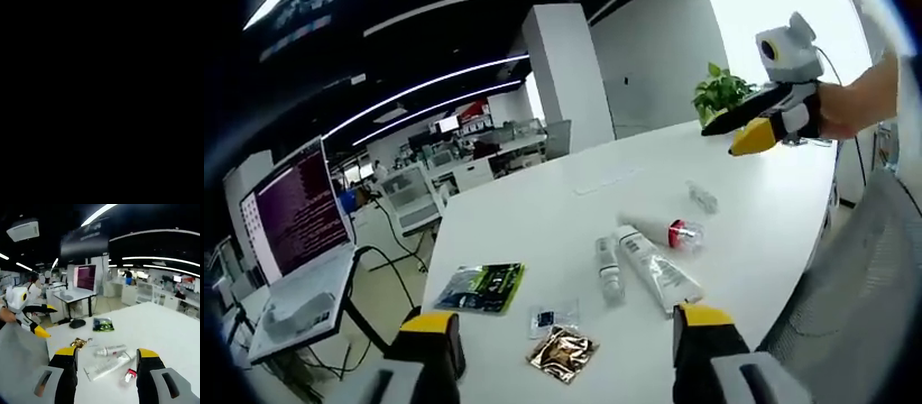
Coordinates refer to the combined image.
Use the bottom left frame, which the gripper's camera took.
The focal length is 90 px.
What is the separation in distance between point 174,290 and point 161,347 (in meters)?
3.050

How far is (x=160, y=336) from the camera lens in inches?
15.34

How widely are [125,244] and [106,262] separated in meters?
1.441

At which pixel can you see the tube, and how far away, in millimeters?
(106, 367), 233 millimeters

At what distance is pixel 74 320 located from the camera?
0.516 metres

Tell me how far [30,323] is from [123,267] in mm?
5625

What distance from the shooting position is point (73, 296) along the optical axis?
0.585 m

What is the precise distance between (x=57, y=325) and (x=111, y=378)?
5.744 ft

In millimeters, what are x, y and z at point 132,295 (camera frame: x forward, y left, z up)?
(2677, -1041, 267)

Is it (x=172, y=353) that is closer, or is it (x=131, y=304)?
(x=172, y=353)

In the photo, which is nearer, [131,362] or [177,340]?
[131,362]

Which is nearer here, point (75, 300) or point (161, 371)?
point (161, 371)

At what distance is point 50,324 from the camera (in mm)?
1729

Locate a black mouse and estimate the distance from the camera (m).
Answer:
(77, 324), 0.496 m

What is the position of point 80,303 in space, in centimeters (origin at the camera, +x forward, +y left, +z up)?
(210.4, 48.0, 2.7)

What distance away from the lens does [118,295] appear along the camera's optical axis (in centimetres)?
391.4

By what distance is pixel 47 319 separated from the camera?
1.920 metres

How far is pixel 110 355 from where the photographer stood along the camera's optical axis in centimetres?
29.9

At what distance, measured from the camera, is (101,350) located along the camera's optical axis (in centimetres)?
29.8
